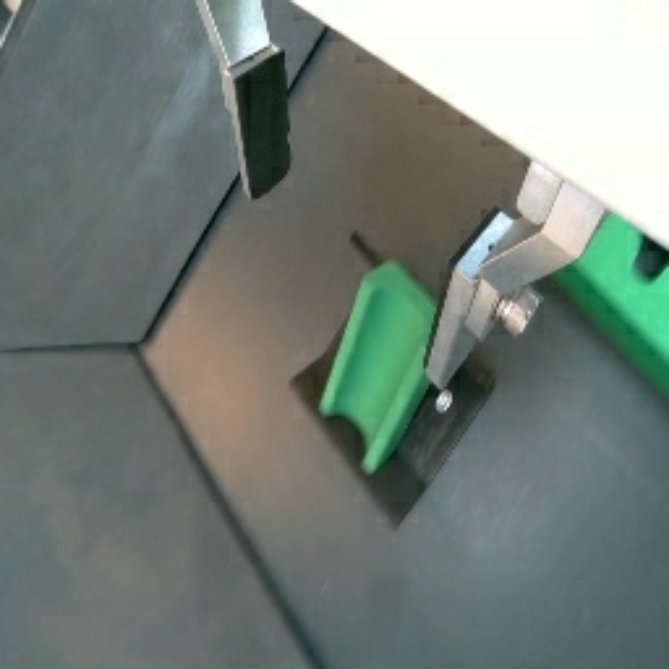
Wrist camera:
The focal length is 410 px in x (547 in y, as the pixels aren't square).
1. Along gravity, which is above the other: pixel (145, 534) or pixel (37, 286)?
pixel (37, 286)
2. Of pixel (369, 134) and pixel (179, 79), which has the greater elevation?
pixel (179, 79)
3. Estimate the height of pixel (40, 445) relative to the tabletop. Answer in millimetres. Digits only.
80
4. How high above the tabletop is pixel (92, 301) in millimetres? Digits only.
44
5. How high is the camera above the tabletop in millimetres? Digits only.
338
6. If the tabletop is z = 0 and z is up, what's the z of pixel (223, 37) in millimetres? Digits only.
240
